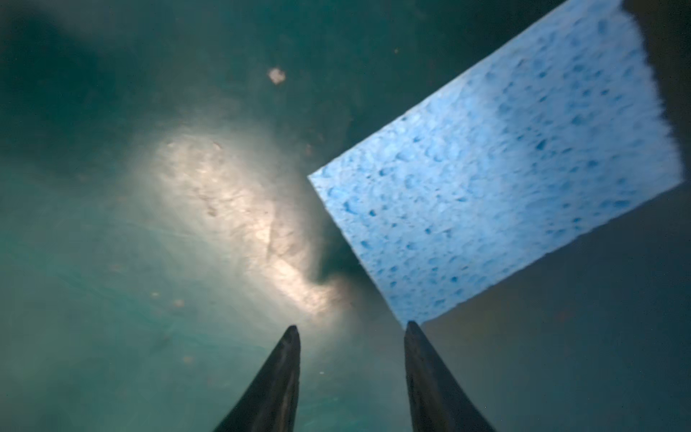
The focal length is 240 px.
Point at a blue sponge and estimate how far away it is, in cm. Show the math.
Position in the image: (538, 147)
Opposite edges: (458, 76), (556, 249)
Apparent span = sqrt((556 - 458)^2 + (249 - 76)^2) = 199 px
Real span ≈ 8.3 cm
Distance from the camera = focal length * real span / apparent span = 240 * 8.3 / 199 = 10.0 cm
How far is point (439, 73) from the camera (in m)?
0.098
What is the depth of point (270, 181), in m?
0.108
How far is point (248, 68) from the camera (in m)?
0.099
